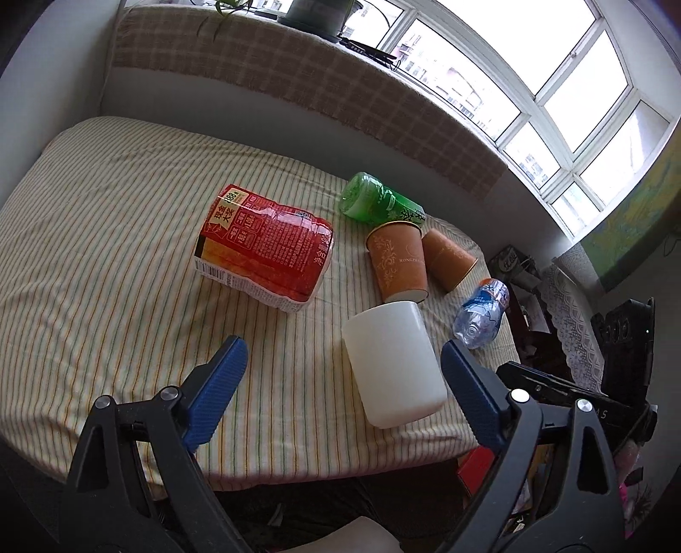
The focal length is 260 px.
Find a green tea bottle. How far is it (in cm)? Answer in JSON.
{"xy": [380, 199], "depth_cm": 32.6}
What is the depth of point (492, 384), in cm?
7.3
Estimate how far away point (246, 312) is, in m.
0.211
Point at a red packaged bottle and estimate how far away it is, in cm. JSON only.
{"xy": [266, 244], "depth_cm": 17.1}
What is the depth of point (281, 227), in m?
0.176
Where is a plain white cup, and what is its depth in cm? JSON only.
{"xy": [393, 362], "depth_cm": 18.3}
